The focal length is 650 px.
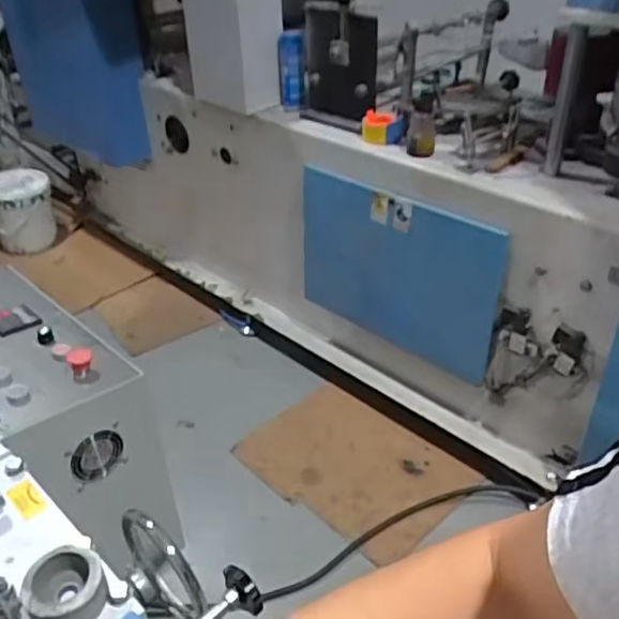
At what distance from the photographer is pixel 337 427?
1.731 m

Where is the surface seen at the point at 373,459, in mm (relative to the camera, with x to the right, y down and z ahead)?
(165, 390, 1685)

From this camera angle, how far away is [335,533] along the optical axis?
5.170 ft

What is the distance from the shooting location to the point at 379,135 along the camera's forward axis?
1574 millimetres

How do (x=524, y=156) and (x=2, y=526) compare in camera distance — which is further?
(x=524, y=156)

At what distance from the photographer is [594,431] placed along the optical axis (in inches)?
48.61

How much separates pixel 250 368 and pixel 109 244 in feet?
3.006

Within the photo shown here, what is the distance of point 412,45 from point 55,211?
187.1cm

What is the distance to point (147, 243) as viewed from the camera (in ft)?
8.020

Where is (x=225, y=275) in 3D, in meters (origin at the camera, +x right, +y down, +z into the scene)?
(-0.300, -0.120, 2.319)

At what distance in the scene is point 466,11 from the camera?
1.475 meters

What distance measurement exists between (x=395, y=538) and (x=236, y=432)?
564 mm

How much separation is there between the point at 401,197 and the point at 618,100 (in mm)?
482

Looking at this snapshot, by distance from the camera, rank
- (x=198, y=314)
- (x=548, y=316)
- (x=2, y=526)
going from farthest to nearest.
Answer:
(x=198, y=314) > (x=548, y=316) > (x=2, y=526)

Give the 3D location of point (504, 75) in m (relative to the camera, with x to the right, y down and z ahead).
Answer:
(0.507, -0.607, 1.686)

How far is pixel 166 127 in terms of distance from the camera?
6.611 ft

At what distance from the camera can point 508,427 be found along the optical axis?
157.7 centimetres

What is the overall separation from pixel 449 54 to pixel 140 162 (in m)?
1.171

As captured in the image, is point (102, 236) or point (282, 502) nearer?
point (282, 502)

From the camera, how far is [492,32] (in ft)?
5.299

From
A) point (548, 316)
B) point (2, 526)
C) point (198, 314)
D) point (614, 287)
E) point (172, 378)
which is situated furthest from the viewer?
point (198, 314)

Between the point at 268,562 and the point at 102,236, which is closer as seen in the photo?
the point at 268,562

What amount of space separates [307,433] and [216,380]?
1.185 feet
